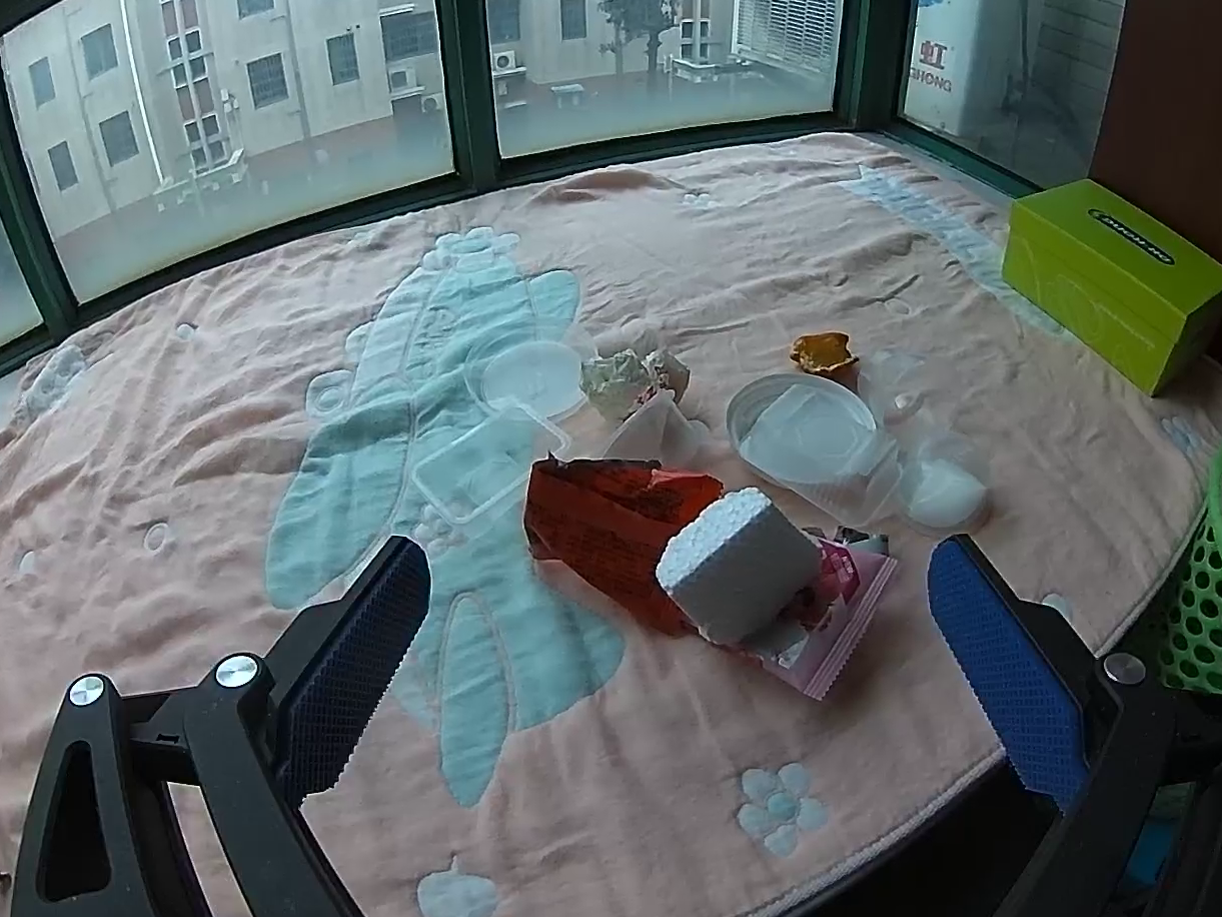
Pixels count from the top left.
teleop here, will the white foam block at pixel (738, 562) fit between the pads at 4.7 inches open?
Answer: Yes
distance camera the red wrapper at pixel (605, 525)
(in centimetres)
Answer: Roughly 27.7 centimetres
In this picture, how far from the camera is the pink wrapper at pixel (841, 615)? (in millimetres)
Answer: Roughly 261 millimetres
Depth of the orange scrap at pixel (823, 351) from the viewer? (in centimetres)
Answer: Roughly 44.1 centimetres
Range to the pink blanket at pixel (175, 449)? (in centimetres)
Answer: Roughly 36.4 centimetres
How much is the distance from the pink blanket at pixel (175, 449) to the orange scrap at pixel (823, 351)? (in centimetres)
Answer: Roughly 51.0 centimetres
